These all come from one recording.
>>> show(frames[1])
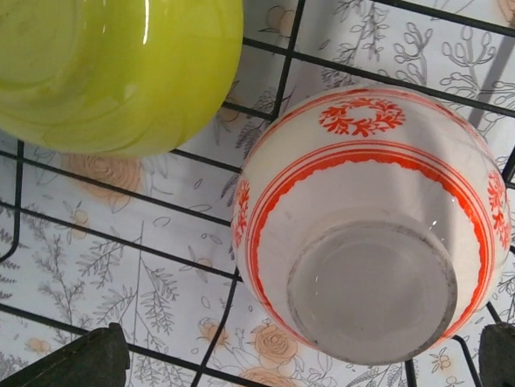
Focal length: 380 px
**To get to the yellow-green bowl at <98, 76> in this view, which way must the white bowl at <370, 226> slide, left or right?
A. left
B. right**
A

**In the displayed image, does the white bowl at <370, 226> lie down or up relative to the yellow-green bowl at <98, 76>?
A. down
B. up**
A

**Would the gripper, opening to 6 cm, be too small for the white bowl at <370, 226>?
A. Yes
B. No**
A

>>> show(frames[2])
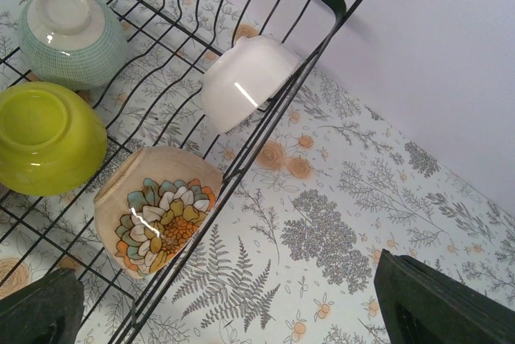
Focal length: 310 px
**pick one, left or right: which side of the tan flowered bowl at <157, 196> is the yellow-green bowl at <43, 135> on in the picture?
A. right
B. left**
B

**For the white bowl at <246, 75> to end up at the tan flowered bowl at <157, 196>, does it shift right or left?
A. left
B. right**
A

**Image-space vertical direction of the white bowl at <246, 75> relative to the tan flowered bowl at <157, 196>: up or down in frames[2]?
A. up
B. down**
A

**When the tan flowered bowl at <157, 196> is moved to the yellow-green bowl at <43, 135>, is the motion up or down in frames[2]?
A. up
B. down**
A

